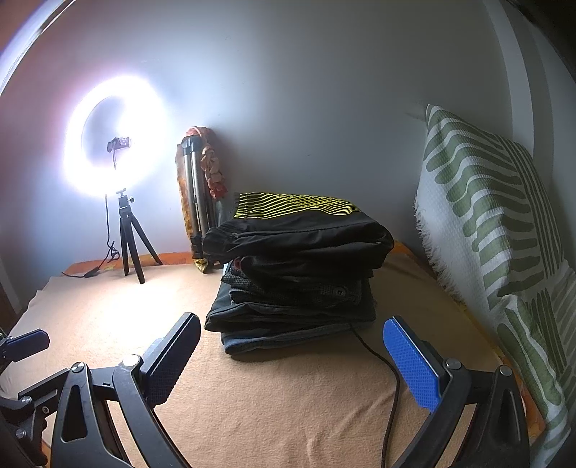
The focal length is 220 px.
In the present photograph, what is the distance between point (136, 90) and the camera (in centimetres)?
35.3

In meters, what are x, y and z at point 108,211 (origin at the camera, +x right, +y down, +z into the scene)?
(-0.544, -0.115, 0.494)

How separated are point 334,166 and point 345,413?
495mm

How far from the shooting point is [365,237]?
231mm

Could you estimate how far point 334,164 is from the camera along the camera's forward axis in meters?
0.501

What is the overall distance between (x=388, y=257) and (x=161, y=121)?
2.176 ft

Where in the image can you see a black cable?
[397, 384]

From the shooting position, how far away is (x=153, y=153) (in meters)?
0.440

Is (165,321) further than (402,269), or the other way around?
(402,269)

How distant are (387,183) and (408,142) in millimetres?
133

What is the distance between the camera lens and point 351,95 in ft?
1.387

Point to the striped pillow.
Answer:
[493, 230]

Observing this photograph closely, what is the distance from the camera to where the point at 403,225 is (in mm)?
582

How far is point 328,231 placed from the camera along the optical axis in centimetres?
24.2

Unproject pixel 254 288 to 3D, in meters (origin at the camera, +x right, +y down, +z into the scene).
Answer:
(-0.049, 0.054, 0.299)

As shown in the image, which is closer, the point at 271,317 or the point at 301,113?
the point at 271,317

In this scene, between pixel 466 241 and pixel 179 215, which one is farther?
pixel 179 215

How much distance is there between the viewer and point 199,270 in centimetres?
48.0

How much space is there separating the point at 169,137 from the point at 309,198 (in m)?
0.373
